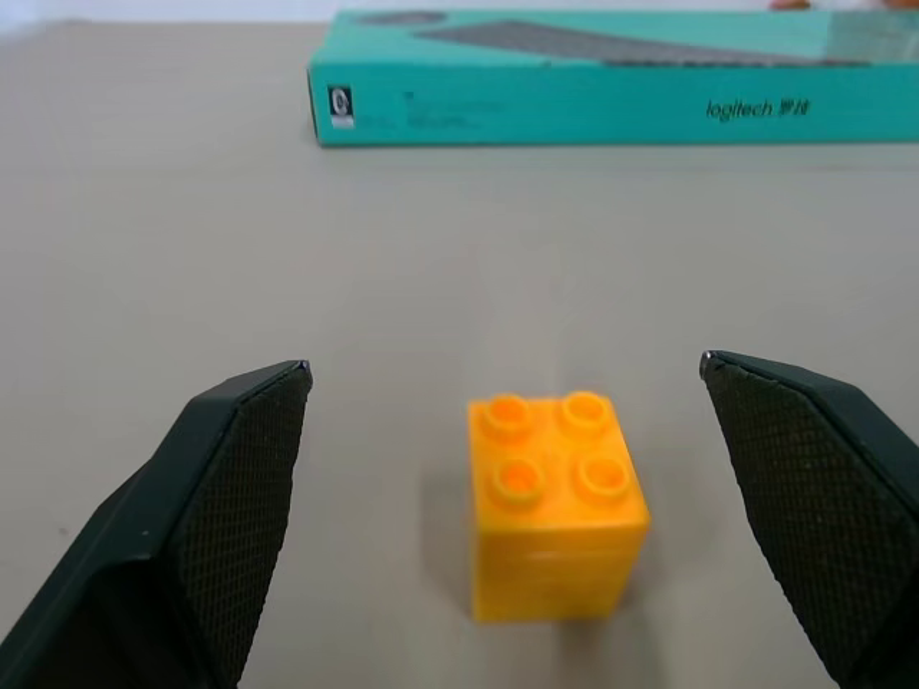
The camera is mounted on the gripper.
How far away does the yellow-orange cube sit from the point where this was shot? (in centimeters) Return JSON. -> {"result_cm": 10.3}
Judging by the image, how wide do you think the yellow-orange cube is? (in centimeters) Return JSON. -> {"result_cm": 3.2}
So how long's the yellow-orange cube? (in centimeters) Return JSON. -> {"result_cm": 4.6}
